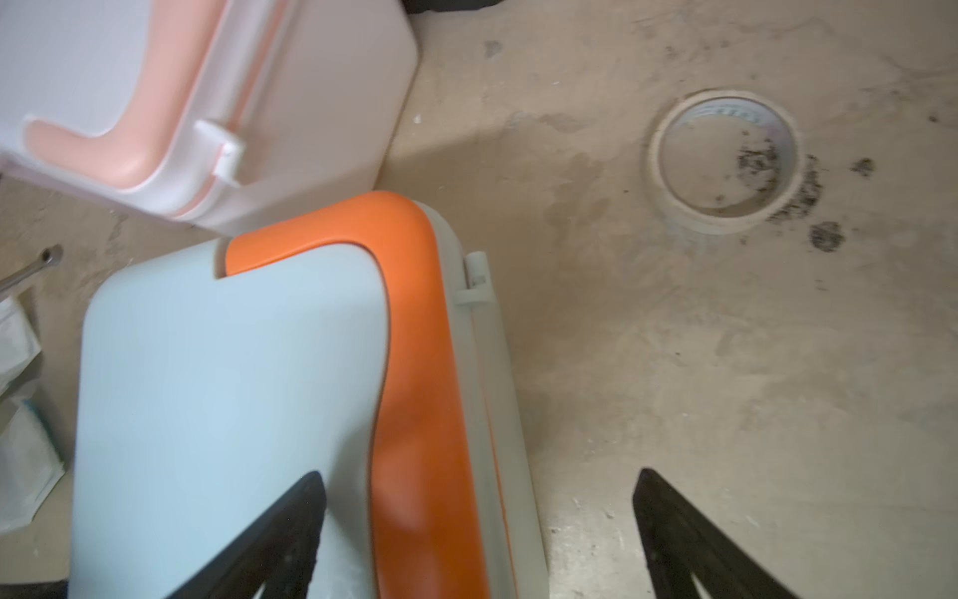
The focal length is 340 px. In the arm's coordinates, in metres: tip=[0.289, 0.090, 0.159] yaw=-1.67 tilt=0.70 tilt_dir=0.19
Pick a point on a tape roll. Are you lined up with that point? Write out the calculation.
Tape roll: at (716, 103)
Spot straight below the gripper: (526, 419)
Error right in the picture ≈ 0.138 m
Error up in the picture ≈ 0.207 m
Picture right, in the arm's axes = (cos(yaw), sin(yaw)) = (cos(-1.67), sin(-1.67)) = (-0.099, -0.995)
Picture up, in the arm's axes = (-sin(yaw), cos(yaw)) = (0.995, -0.099)
Move = error right · picture right + error up · picture up = 0.138 · (-0.099, -0.995) + 0.207 · (0.995, -0.099) = (0.192, -0.158) m
Goal = tip + move = (0.289, 0.090) + (0.192, -0.158) = (0.481, -0.068) m
Distance to move = √(0.192² + (-0.158)²) = 0.249 m
Lined up (within 0.02 m)? 0.249 ≥ 0.02, so no
